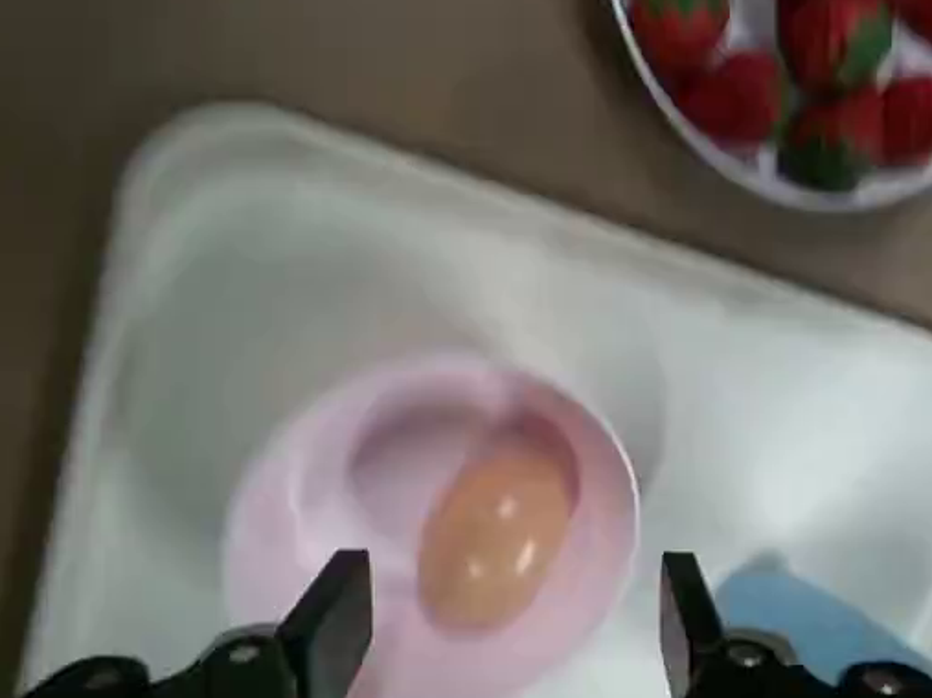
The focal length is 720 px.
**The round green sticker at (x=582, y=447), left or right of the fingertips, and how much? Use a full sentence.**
There isn't a round green sticker in this view.

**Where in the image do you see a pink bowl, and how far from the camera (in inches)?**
(x=295, y=471), 7.9 inches

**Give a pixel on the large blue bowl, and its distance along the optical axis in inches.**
I can't see the large blue bowl here.

